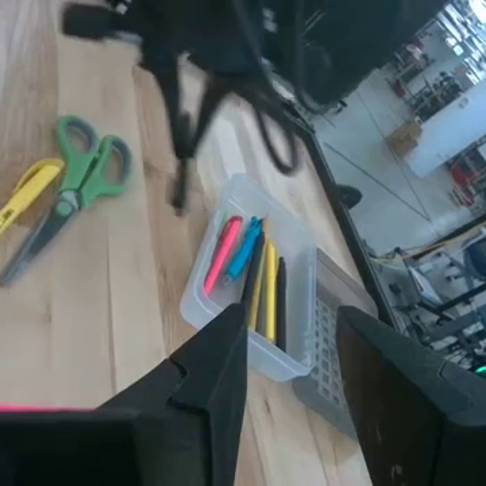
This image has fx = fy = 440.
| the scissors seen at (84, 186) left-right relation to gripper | left |
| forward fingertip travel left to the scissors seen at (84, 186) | 248 millimetres |
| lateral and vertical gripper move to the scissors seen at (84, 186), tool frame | left 146 millimetres / down 23 millimetres |
